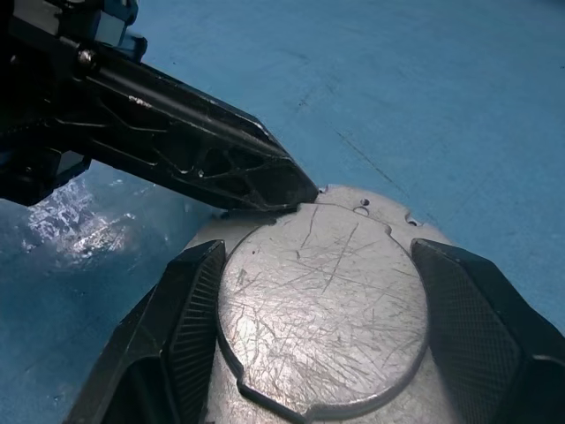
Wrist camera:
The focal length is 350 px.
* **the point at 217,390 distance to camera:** 0.080 meters
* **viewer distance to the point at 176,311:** 0.069 meters
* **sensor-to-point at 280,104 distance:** 0.233 meters
